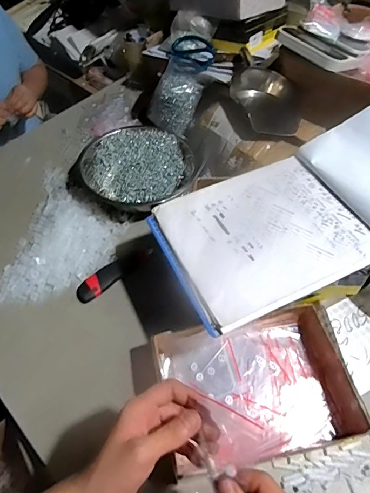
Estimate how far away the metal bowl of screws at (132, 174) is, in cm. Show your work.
Opposite edges: (70, 171), (196, 170)
Physical size ≈ 27.6 cm
Apparent size = √((196 − 70)² + (171 − 170)²) = 126 px
Focal length ≈ 380 px
Distance from the camera = focal length × physical size ÷ apparent size = 380 × 27.6 ÷ 126 = 83.2 cm
